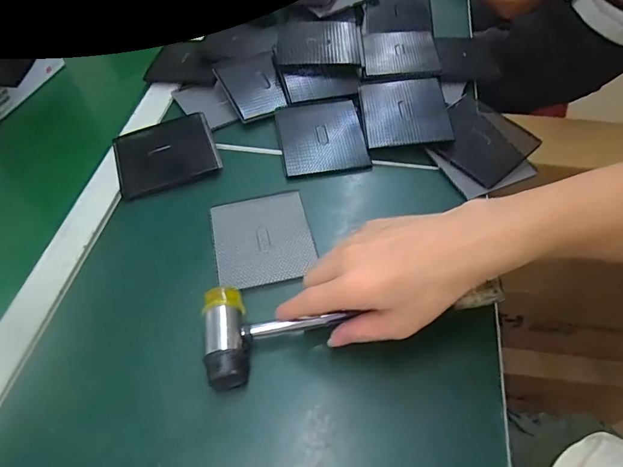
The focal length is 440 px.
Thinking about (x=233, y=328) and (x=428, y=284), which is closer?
(x=428, y=284)

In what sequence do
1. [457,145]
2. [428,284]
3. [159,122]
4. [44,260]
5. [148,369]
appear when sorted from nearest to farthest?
1. [428,284]
2. [148,369]
3. [44,260]
4. [457,145]
5. [159,122]

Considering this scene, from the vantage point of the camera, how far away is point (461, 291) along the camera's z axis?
30.3cm

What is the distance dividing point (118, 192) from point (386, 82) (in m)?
0.347

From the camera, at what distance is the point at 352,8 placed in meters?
0.629

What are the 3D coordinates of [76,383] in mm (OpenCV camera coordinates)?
(-198, 126, 367)

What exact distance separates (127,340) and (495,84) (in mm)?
1008

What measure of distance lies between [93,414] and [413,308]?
0.880 ft

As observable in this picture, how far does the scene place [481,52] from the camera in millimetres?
1000

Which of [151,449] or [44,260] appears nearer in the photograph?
[151,449]

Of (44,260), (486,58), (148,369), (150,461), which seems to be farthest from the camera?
(486,58)

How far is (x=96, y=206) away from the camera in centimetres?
46.5

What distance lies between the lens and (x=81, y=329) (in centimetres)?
39.7

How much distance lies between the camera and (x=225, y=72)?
57.0cm

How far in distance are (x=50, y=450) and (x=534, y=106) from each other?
113.8 cm

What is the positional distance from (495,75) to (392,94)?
2.079 feet

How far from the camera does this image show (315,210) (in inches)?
18.52

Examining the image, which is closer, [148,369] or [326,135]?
[148,369]

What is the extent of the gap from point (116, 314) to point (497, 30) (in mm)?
961

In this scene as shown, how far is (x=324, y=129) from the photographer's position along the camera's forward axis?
519 millimetres

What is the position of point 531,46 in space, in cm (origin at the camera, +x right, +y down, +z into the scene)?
(48.1, -40.9, 95.3)

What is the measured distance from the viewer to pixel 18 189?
0.685 meters

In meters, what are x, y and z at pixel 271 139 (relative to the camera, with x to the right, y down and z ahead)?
(-0.047, -0.111, 0.515)
